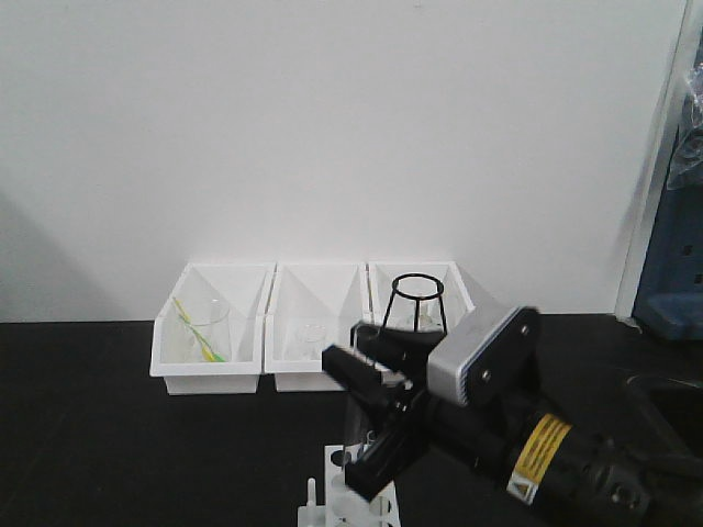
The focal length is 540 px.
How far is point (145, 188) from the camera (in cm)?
89.8
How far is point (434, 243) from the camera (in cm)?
94.5
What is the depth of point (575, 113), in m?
0.87
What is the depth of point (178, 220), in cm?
91.6
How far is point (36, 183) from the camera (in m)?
0.88
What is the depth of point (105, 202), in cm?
90.8
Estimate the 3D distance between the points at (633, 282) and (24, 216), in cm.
106.0
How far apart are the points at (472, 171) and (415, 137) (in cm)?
11.2
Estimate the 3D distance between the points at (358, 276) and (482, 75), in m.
0.38
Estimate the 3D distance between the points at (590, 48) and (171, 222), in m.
0.72
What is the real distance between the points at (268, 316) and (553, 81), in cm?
56.9
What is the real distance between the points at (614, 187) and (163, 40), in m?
0.76
